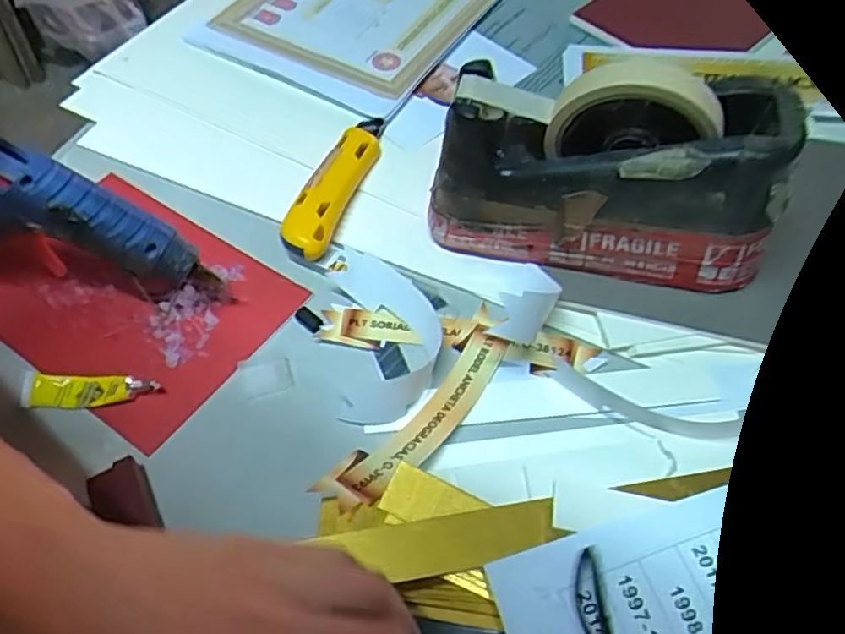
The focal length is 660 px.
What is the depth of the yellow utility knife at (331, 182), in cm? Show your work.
Edges: (381, 119), (302, 257)
Actual span across the view ≈ 11.4 cm
Span in the image = √((381 − 302)² + (257 − 119)²) = 159 px
Depth = focal length × actual span ÷ span in the image = 660 × 11.4 ÷ 159 = 47.3 cm
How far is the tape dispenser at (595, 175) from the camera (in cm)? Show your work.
Edges: (441, 143), (788, 199)
Actual span across the view ≈ 21.0 cm
Span in the image = √((788 − 441)² + (199 − 143)²) = 351 px
Depth = focal length × actual span ÷ span in the image = 660 × 21.0 ÷ 351 = 39.5 cm
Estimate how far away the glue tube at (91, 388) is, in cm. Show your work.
Edges: (23, 385), (159, 391)
Actual span across the view ≈ 7.9 cm
Span in the image = √((159 − 23)² + (391 − 385)²) = 136 px
Depth = focal length × actual span ÷ span in the image = 660 × 7.9 ÷ 136 = 38.3 cm
